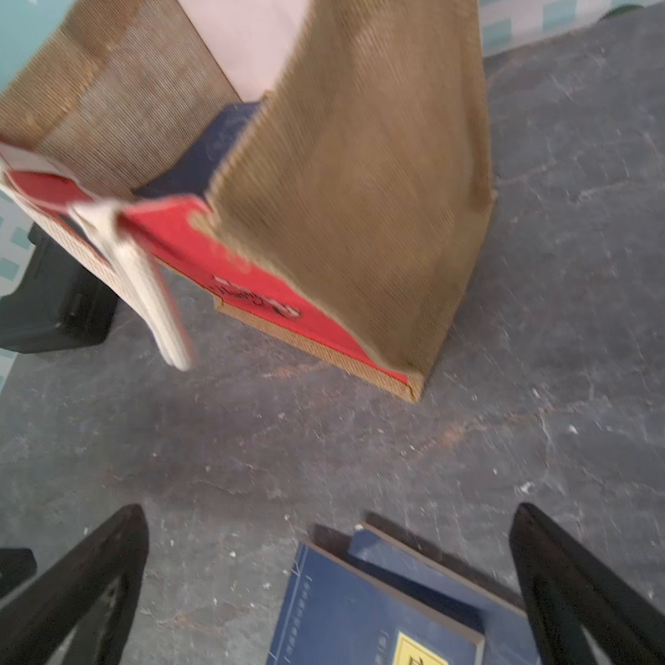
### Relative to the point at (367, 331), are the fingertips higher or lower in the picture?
lower

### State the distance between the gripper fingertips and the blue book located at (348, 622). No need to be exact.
about 19 cm

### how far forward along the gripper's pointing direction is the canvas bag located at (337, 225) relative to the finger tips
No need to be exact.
about 9 cm

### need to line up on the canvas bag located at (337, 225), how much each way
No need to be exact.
right: 0 cm, up: 5 cm

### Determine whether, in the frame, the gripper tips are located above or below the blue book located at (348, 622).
above

